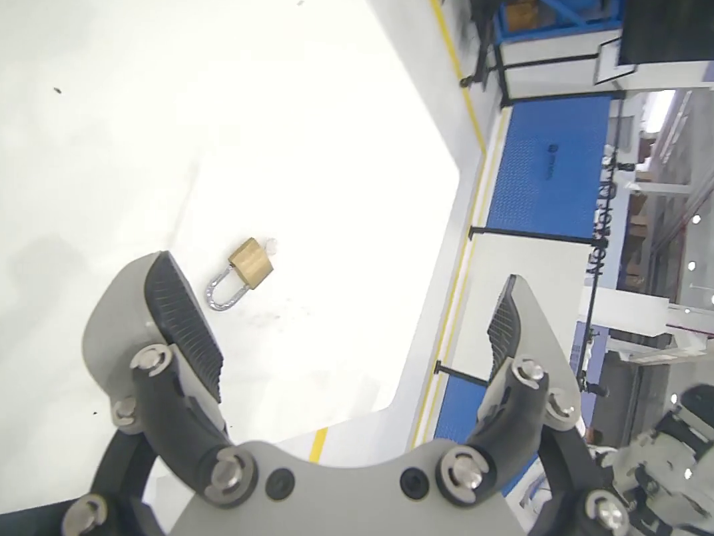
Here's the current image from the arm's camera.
Not the length, the width: how wide is the small brass lock?
[A] 2.7in [B] 1.6in [C] 0.9in
Answer: [B] 1.6in
Need the small brass lock's length.
[A] 7.5in [B] 3.9in [C] 14.7in [D] 28.7in
Answer: [B] 3.9in
